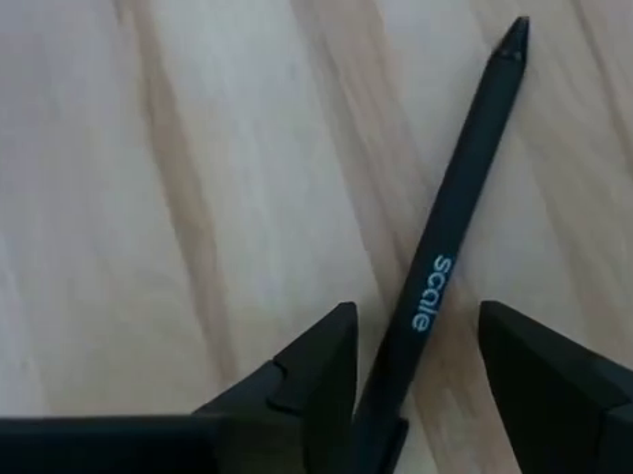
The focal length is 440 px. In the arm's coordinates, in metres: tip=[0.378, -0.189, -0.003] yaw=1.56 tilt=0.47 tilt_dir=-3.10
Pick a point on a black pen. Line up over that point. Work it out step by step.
Black pen: pixel (378, 424)
Where the gripper would land: (415, 315)
Gap right in the image: about -0.009 m
Gap up in the image: about -0.026 m
Image right, in the arm's axes = (cos(yaw), sin(yaw)) = (cos(1.56), sin(1.56)) = (0.011, 1.000)
Image up, in the arm's axes = (-sin(yaw), cos(yaw)) = (-1.000, 0.011)
Move = gap right * image right + gap up * image up = -0.009 * (0.011, 1.000) + (-0.026) * (-1.000, 0.011) = (0.026, -0.009) m
Target = tip + move = (0.378, -0.189) + (0.026, -0.009) = (0.404, -0.198) m
Length of the move = sqrt(0.026^2 + (-0.009)^2) = 0.028 m
Already lined up (within 0.02 m)? 0.028 >= 0.02, so no
